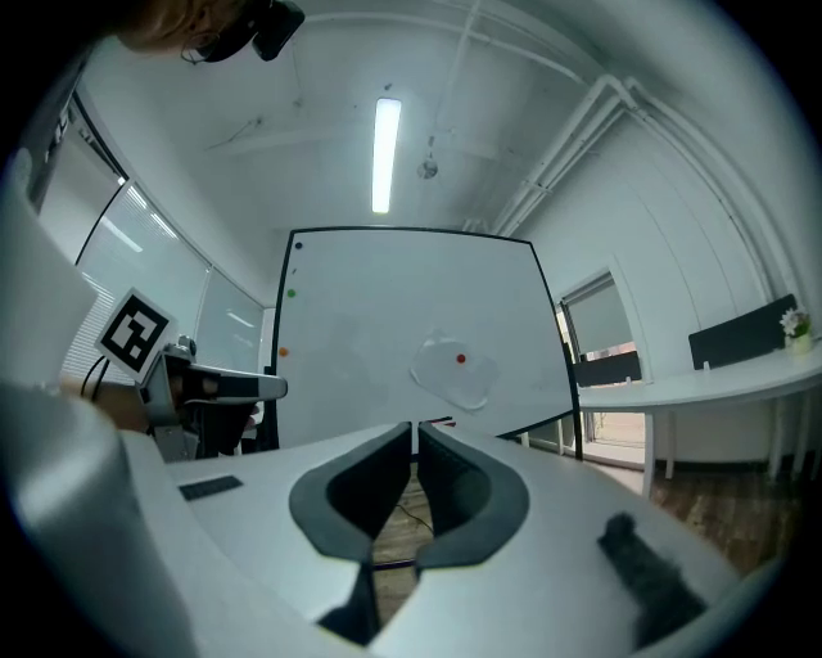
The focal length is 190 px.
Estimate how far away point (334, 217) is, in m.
2.725
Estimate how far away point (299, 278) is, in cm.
65.3
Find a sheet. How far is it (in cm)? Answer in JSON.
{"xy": [452, 372], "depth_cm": 65.0}
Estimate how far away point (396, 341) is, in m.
0.648
